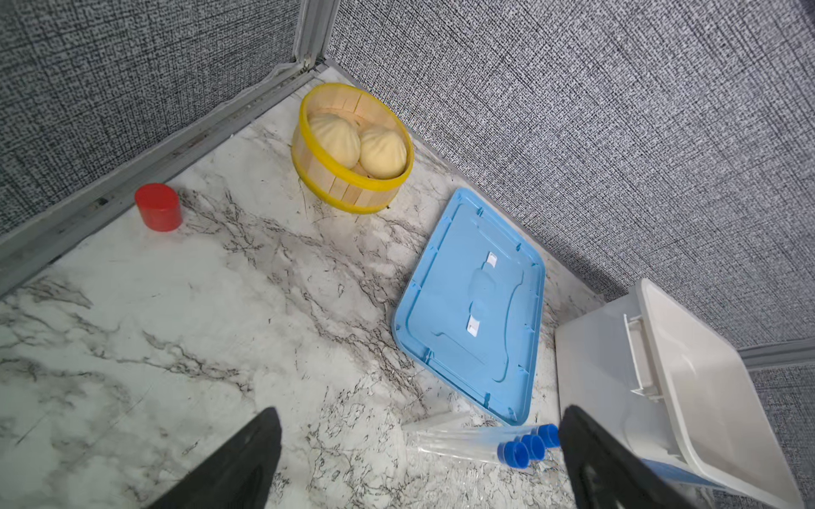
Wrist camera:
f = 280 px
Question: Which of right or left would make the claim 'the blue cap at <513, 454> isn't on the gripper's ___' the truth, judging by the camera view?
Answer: left

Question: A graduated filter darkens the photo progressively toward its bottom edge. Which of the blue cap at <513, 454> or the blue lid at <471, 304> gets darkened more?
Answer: the blue cap

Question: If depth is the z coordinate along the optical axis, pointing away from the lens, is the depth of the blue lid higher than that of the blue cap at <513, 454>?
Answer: yes

